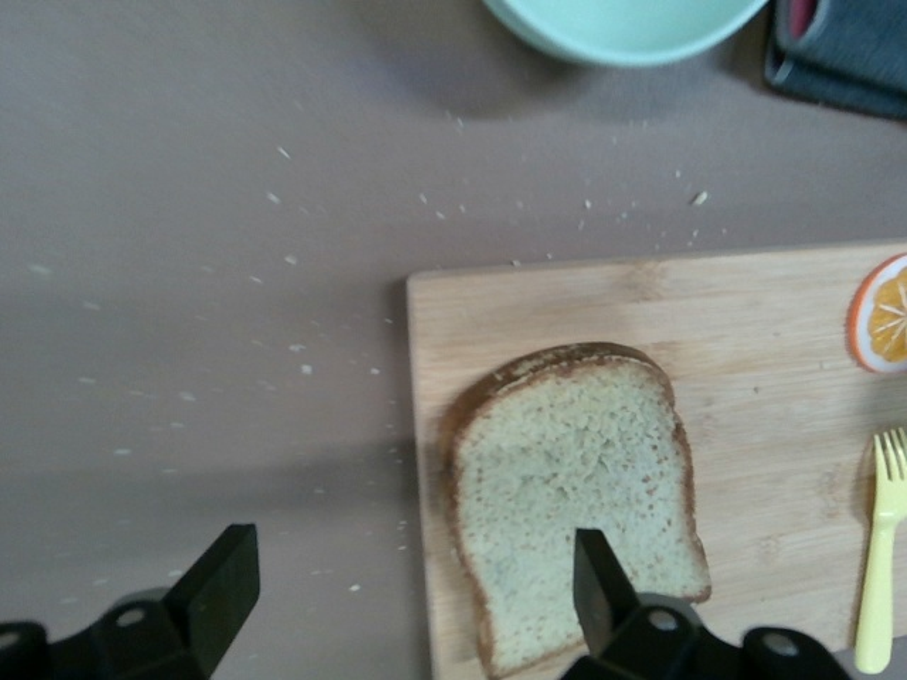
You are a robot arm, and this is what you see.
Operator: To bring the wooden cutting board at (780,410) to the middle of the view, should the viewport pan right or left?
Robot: Right
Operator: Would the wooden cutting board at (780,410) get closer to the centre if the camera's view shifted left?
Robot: No
